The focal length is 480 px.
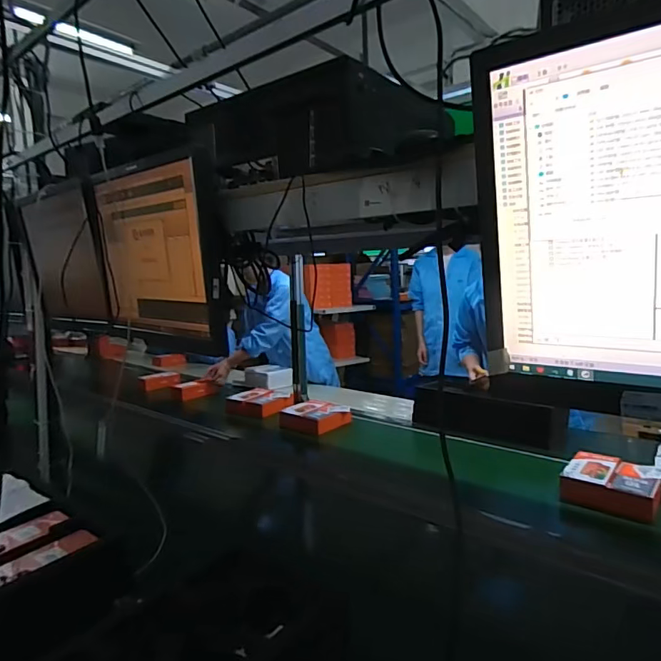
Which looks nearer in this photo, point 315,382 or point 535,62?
point 535,62

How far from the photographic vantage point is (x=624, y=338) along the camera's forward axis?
0.394m

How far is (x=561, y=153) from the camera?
0.383 metres

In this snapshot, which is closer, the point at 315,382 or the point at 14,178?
the point at 14,178

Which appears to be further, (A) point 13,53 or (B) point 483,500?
(B) point 483,500

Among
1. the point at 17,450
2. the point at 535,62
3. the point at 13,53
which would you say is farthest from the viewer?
the point at 17,450

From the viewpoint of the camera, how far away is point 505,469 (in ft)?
4.794

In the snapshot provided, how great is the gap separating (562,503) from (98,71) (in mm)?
1605

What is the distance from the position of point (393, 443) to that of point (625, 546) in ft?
2.680

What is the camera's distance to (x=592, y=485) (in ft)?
3.639

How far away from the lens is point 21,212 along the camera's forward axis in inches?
45.43

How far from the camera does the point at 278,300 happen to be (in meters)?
2.302

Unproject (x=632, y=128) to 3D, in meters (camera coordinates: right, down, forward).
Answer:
(0.228, -0.152, 0.350)

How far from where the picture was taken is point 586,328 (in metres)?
0.410

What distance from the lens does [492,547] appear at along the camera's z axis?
57.77 inches

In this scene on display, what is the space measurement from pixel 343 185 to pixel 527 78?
0.270m

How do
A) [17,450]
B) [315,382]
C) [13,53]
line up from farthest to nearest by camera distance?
[315,382] → [17,450] → [13,53]

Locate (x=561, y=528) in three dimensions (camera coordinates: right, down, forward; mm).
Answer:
(632, 540, 1296)

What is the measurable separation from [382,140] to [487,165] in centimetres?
38.7

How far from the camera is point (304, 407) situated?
1786mm

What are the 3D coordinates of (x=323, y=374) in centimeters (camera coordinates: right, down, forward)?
(-3.0, 21.7, 240.0)

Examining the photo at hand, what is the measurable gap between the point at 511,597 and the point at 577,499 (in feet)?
1.658

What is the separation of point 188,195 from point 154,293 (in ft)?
0.697
